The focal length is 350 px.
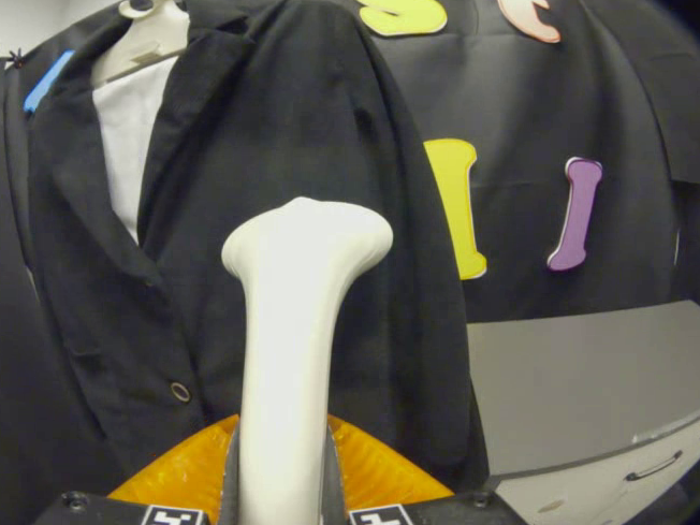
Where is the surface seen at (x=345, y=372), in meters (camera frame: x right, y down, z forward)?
(-0.002, 0.097, 0.258)

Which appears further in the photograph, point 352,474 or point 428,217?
point 428,217

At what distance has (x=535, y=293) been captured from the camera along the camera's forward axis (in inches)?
27.18

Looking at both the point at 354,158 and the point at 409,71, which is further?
the point at 409,71

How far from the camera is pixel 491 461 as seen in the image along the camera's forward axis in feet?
0.77

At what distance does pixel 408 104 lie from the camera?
0.59 metres

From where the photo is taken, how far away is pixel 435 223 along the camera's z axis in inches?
11.25

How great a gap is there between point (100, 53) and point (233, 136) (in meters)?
0.24

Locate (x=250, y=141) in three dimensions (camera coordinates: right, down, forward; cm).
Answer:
(-7.1, -10.7, 24.0)

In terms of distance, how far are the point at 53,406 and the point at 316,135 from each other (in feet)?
3.49

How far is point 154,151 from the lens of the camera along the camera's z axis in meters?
0.23

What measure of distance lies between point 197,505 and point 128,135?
0.32 m

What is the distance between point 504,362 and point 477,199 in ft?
1.24

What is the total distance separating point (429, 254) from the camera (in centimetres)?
28.9

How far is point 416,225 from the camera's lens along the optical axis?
286 mm

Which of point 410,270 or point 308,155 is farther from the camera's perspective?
point 410,270

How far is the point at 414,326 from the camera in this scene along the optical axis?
0.972 feet

